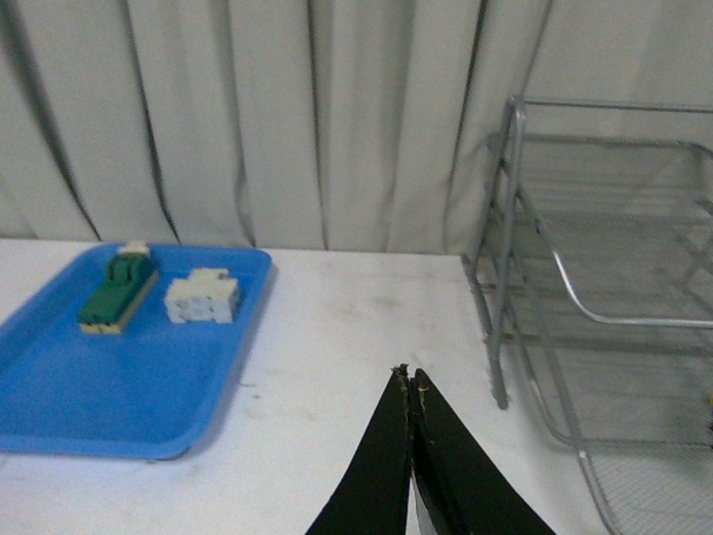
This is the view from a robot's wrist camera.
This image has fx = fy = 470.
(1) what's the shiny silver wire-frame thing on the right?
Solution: A metal wire rack
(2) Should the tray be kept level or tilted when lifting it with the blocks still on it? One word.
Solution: Level
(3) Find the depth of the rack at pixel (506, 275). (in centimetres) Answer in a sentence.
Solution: Relative to the camera, the rack at pixel (506, 275) sits at a depth of 47.9 centimetres.
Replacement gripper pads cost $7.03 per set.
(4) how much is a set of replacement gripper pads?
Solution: $7.03 per set
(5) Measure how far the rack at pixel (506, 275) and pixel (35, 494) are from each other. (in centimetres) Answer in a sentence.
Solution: The actual distance between the rack at pixel (506, 275) and pixel (35, 494) is close to 46.0 centimetres.
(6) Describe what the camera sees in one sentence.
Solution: A blue tray holding a green block and a white block sits on a white table beside a metal wire rack, with a pale curtain behind and dark gripper tips in the foreground.
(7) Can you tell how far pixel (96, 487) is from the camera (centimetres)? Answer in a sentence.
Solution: The distance between the lens and pixel (96, 487) is 38.2 centimetres.
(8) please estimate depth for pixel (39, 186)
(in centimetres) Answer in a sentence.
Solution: The photo places pixel (39, 186) at a depth of 64.2 centimetres.
